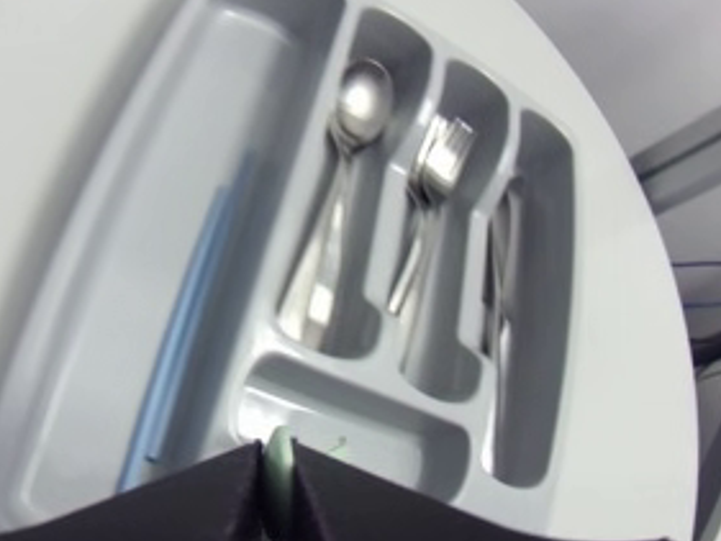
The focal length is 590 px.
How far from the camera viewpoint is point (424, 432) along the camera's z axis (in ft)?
0.977

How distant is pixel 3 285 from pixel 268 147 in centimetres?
16.7

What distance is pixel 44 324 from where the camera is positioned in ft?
0.655

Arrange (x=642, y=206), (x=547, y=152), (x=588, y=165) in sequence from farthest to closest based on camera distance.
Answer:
(x=642, y=206) → (x=588, y=165) → (x=547, y=152)

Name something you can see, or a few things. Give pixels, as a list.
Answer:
- thin pale green utensil (286, 467)

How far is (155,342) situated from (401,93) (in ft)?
0.729

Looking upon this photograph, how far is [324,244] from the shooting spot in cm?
32.4

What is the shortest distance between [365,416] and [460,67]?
237 mm

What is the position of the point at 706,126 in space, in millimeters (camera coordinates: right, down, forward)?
(372, -155, 530)

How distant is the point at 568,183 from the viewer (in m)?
0.402

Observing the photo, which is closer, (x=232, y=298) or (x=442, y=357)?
(x=232, y=298)

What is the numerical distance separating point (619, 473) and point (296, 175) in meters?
0.342

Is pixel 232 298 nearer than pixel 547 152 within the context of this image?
Yes

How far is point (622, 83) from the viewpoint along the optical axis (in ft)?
2.499

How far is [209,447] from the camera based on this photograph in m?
0.220

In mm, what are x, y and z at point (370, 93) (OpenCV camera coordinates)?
(8, -113, 361)

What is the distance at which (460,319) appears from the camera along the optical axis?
1.102 feet

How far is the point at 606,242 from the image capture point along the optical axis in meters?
0.501
